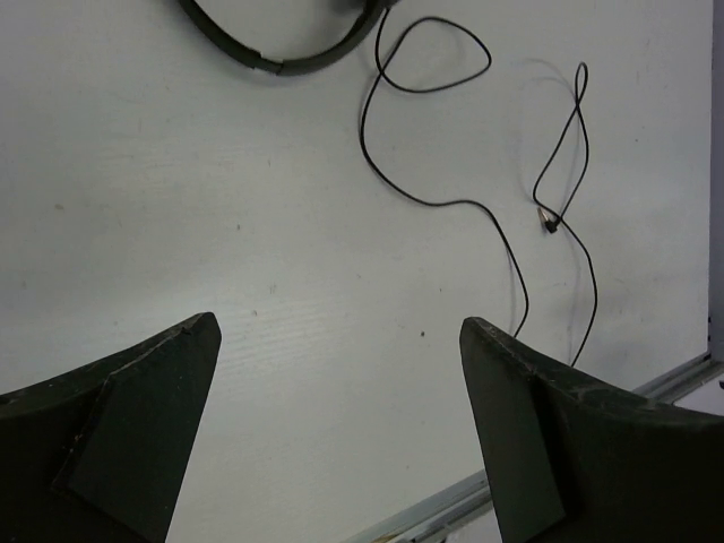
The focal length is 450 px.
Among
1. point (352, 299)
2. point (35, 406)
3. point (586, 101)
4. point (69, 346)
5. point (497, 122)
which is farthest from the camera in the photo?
point (586, 101)

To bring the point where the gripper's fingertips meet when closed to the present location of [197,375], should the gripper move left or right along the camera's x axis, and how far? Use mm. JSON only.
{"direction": "left", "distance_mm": 41}

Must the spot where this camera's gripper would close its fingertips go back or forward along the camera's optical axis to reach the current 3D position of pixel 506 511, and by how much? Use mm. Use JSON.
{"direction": "back", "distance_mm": 44}

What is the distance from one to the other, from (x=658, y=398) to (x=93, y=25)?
27.87 inches

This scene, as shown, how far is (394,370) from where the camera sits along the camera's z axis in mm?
349

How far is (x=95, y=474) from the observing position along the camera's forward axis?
0.266 ft

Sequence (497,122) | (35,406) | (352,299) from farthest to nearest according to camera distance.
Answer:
(497,122) → (352,299) → (35,406)

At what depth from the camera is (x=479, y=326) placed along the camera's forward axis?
0.131 m

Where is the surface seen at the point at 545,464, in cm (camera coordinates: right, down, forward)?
(3.7, 3.6, 8.4)

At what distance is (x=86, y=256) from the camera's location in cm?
23.6

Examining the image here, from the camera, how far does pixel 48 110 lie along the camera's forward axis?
222 millimetres

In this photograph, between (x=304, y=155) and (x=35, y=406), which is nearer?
(x=35, y=406)

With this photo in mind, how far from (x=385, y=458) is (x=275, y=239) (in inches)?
7.67

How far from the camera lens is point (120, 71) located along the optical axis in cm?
23.7

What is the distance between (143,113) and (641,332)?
58.2 centimetres

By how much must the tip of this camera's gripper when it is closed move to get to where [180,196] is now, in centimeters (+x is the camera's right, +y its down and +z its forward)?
(-9.6, -6.3, 10.9)

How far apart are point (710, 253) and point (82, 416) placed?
31.24 inches

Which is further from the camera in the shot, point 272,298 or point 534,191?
point 534,191

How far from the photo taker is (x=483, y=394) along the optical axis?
123mm

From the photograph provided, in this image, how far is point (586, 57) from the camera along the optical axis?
0.446m

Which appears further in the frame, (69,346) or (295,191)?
(295,191)

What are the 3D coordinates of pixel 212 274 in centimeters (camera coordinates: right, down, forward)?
(-8.6, -0.1, 27.1)

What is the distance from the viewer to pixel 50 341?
230 mm

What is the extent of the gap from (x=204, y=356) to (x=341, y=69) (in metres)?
0.239

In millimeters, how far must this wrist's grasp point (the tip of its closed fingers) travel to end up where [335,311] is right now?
168

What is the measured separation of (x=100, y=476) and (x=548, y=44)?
0.479m

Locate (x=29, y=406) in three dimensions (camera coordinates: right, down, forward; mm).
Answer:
(-54, 22, 73)
